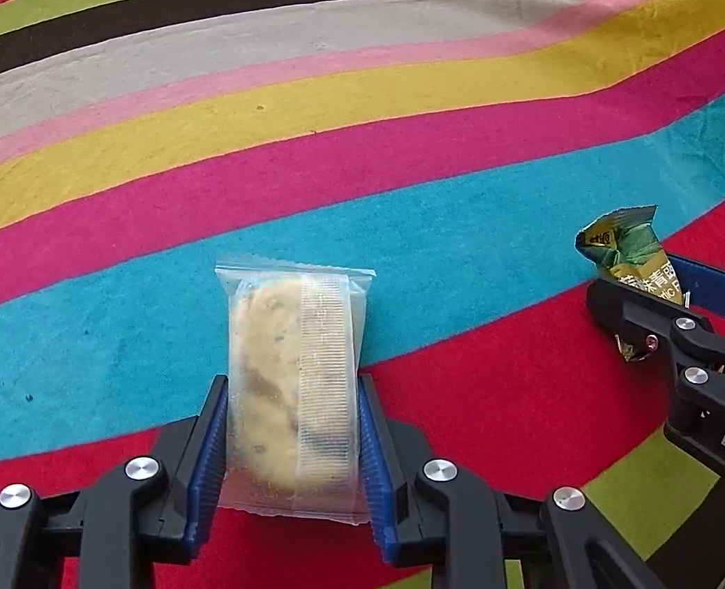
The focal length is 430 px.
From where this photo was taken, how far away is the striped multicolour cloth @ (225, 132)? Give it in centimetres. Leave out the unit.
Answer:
18.1
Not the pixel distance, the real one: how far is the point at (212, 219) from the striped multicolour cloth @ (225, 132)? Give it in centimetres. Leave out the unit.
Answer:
5.2
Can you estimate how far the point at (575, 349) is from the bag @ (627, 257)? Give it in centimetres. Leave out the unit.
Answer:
4.2
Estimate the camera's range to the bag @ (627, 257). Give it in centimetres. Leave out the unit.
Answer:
14.6
